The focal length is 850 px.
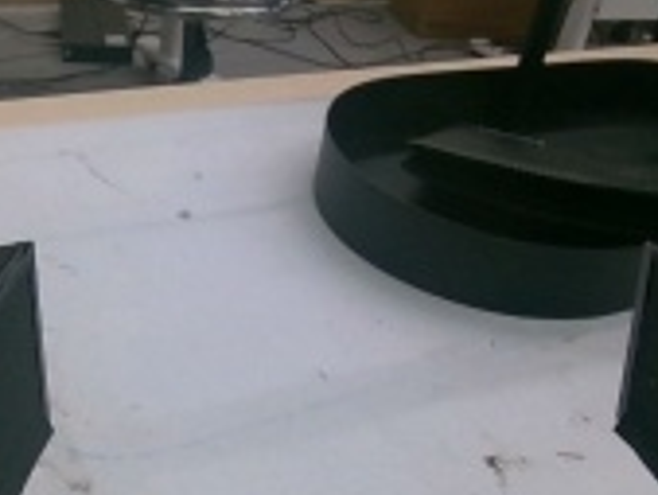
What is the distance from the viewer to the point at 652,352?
105 millimetres

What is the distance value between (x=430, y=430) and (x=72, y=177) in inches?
7.24

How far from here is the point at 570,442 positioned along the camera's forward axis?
10.09 inches

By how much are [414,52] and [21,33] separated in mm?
1127

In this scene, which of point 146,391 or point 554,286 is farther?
point 554,286

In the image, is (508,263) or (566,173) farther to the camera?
(566,173)

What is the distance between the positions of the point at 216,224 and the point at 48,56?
6.395 ft

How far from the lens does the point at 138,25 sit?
86.43 inches

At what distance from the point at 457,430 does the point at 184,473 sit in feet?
0.27

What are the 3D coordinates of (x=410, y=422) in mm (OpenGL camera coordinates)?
(24, -52, -251)

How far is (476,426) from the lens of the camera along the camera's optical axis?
255 mm

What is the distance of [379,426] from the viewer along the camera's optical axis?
247 mm

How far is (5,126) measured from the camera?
0.37m

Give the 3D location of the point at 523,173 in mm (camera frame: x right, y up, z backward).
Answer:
(73, 28, -329)

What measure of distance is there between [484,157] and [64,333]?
17.4 cm

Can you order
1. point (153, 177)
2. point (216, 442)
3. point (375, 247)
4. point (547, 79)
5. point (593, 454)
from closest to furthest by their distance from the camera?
point (216, 442) → point (593, 454) → point (375, 247) → point (153, 177) → point (547, 79)

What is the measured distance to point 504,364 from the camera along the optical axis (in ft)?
0.93

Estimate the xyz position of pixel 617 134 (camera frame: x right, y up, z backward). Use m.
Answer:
(0.156, 0.061, -0.478)

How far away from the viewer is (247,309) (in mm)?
285

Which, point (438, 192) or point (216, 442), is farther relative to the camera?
point (438, 192)

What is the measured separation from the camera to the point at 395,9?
2881mm

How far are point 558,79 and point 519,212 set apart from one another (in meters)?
0.16

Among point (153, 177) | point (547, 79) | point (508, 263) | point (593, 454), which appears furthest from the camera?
point (547, 79)
